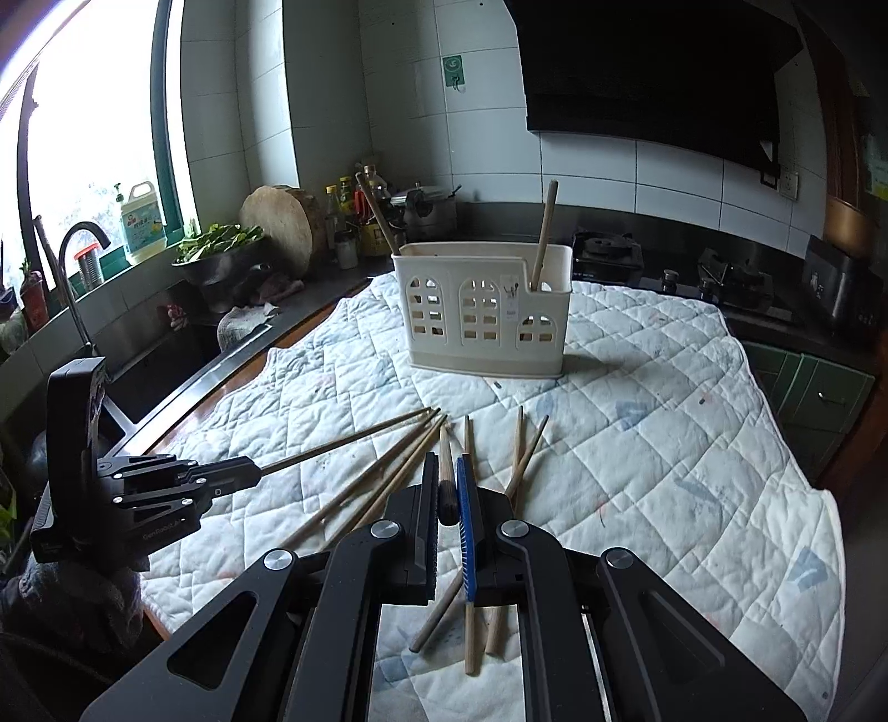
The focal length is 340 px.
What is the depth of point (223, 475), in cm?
19.1
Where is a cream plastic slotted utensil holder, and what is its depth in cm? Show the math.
Location: (473, 317)
Opposite edges: (402, 307), (567, 311)
Size in pixels = sqrt((567 - 402)^2 + (311 - 307)^2) = 165 px
True size: about 18.6 cm
Depth = focal length * true size / size in pixels = 340 * 18.6 / 165 = 38.3 cm
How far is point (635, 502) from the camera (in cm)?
23.8
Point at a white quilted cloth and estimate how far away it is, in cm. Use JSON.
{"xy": [664, 457], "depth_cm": 26.9}
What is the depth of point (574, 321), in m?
0.495
